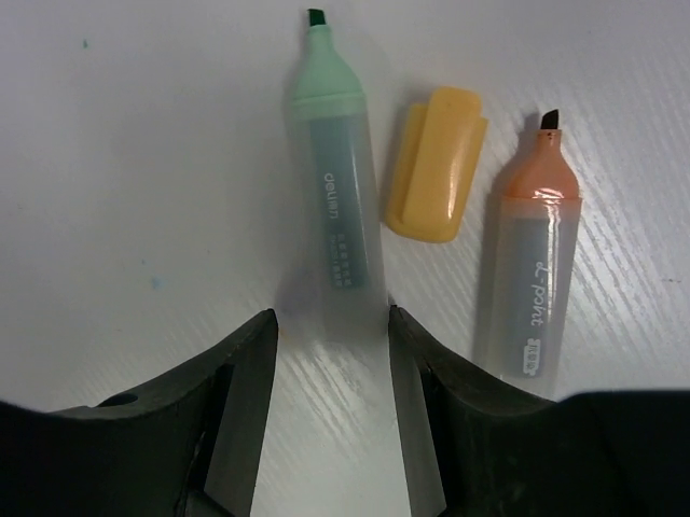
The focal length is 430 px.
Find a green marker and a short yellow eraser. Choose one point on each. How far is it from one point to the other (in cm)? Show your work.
Green marker: at (329, 101), depth ≈ 13.1 cm
Short yellow eraser: at (444, 129), depth ≈ 12.0 cm
Offset in the image plane ≈ 3.5 cm
Depth offset = 13.1 - 12.0 = 1.1 cm
Straight-line distance = sqrt(offset in the image plane^2 + depth offset^2) = sqrt(3.5^2 + 1.1^2) = 3.7 cm
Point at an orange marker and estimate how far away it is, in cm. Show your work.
Position in the image: (540, 205)
Edges: (498, 246), (572, 256)
Size in pixels = sqrt((572 - 498)^2 + (256 - 246)^2) = 75 px
Real size ≈ 2.3 cm
Depth = focal length * real size / size in pixels = 430 * 2.3 / 75 = 13.2 cm
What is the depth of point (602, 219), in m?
0.136
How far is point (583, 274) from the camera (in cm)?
14.1
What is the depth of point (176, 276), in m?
0.155
